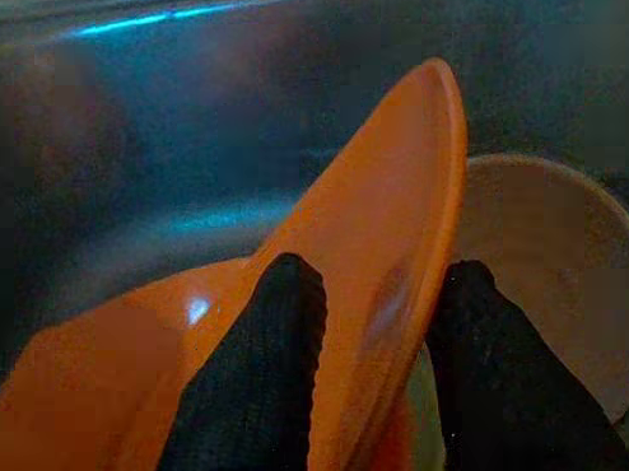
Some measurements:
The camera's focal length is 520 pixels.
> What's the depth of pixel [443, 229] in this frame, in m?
0.090
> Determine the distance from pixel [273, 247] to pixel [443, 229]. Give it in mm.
162
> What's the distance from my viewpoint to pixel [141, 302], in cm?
30.1
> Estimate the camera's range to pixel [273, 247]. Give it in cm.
24.6
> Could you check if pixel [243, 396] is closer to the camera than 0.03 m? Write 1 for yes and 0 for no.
0
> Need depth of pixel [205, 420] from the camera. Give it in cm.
6.2
